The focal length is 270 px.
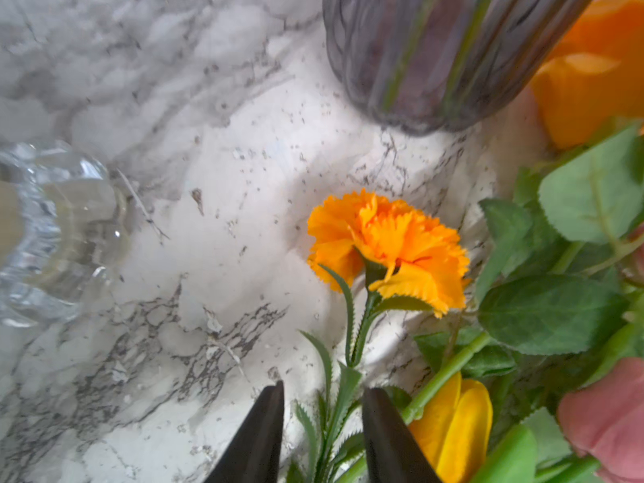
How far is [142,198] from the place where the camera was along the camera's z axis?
14.9 cm

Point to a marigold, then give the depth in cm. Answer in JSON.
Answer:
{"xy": [387, 246], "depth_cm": 10.7}

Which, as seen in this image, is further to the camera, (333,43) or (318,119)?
(318,119)

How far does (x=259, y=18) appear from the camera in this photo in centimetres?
15.7

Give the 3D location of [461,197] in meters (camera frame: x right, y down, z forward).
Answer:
(0.077, -0.022, 0.148)

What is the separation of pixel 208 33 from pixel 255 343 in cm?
16.5

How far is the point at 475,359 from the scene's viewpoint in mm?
125

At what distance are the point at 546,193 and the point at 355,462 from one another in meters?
0.131

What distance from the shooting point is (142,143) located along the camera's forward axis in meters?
0.152

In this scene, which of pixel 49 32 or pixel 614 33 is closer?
pixel 614 33

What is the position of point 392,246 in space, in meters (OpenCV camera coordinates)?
(0.028, 0.002, 0.108)

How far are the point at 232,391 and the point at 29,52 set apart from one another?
21.2 centimetres

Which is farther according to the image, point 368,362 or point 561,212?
point 368,362

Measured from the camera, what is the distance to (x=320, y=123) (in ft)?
0.498

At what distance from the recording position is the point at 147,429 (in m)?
0.140

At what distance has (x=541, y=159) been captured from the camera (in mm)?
148

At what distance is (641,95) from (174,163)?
20.7 cm

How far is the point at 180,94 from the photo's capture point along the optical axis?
0.505 feet
